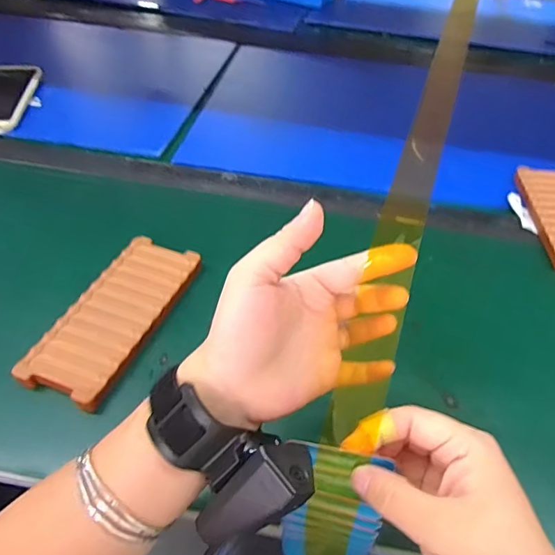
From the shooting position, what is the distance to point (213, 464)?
255 millimetres

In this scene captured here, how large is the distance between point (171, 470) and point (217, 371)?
60 millimetres

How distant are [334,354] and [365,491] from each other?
0.087 meters

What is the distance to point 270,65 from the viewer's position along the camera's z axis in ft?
2.835

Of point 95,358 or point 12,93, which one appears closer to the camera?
point 95,358

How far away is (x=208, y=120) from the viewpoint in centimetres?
70.4

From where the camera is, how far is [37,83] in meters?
0.758

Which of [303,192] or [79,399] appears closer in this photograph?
[79,399]

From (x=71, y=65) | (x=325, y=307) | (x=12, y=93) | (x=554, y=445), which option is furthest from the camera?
(x=71, y=65)

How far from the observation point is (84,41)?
1.437 meters

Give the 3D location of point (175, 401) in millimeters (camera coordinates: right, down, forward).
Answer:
(-53, 66, 251)

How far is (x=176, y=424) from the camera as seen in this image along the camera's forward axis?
0.246 m

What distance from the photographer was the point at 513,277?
48.2cm

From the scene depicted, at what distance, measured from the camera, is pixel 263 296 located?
0.253 m

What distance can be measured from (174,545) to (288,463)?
831 millimetres

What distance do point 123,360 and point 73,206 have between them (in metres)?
0.250

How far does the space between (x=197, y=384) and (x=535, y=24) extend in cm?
127.2

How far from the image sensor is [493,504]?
20.8 centimetres

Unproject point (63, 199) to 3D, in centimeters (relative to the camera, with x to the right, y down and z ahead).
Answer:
(-24.4, -8.9, 57.3)

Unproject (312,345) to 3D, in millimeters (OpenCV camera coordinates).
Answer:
(23, 42, 286)

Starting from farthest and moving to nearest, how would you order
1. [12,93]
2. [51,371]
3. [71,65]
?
[71,65] > [12,93] > [51,371]

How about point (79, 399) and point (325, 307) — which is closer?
point (325, 307)

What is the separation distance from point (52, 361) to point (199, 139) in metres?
0.378
